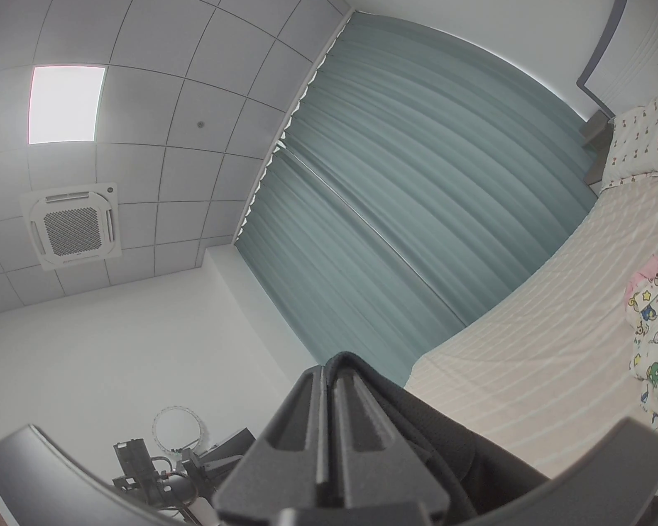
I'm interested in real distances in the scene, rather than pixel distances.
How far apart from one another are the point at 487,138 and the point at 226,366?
3248mm

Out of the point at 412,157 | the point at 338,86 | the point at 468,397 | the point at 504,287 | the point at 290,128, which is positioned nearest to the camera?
the point at 468,397

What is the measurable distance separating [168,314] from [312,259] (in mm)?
1908

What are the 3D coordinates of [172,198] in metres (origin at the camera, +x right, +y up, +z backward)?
(-1.625, 0.666, -1.869)

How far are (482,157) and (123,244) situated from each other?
3.368 m

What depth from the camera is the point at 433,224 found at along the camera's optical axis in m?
1.504

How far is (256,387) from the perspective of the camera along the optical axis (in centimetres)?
222.2

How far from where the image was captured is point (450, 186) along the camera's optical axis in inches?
54.12

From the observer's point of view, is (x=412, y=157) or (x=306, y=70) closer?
(x=412, y=157)

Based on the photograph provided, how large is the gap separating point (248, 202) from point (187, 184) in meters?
0.898

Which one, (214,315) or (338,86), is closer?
(338,86)

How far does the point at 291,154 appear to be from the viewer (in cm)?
216.3

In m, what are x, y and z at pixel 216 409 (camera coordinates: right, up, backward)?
(-1.162, -1.537, -1.815)

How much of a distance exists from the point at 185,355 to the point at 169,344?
224 millimetres

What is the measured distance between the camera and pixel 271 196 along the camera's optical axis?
246.3 cm

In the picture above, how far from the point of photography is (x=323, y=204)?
2.047 m

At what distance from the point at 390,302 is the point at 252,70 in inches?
94.47

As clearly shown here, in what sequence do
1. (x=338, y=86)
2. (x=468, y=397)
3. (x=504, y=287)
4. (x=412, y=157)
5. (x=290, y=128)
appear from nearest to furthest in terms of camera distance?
(x=468, y=397) < (x=504, y=287) < (x=412, y=157) < (x=338, y=86) < (x=290, y=128)

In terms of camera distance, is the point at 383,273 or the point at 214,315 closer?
the point at 383,273

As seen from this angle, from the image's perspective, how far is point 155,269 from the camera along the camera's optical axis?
234.4cm

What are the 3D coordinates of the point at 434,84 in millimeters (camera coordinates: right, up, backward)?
(815, 1357, -1239)

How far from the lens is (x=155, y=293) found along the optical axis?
227.1 cm

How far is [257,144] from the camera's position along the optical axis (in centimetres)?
212.0
